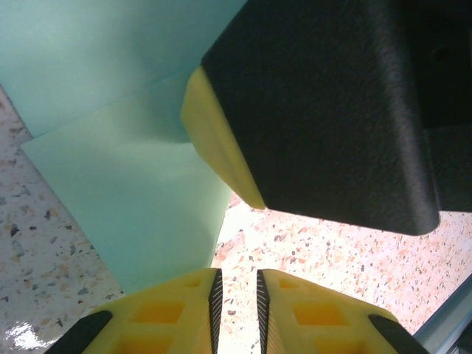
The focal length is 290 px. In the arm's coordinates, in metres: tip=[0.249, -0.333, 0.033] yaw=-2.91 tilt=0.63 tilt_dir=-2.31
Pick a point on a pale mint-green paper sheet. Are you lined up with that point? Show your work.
Pale mint-green paper sheet: at (123, 167)
Spot straight below the gripper: (210, 257)
Error right in the picture ~ -0.030 m
Error up in the picture ~ 0.037 m
Picture right, in the arm's axes = (cos(yaw), sin(yaw)) = (cos(-2.91), sin(-2.91)) = (-0.973, -0.230)
Picture up, in the arm's axes = (-sin(yaw), cos(yaw)) = (0.230, -0.973)
Move = error right * picture right + error up * picture up = -0.030 * (-0.973, -0.230) + 0.037 * (0.230, -0.973) = (0.038, -0.029) m
New position = tip + move = (0.249, -0.333) + (0.038, -0.029) = (0.287, -0.362) m
Distance to move = sqrt(0.038**2 + (-0.029)**2) = 0.048 m
Lined up (within 0.02 m)? 0.048 >= 0.02, so no
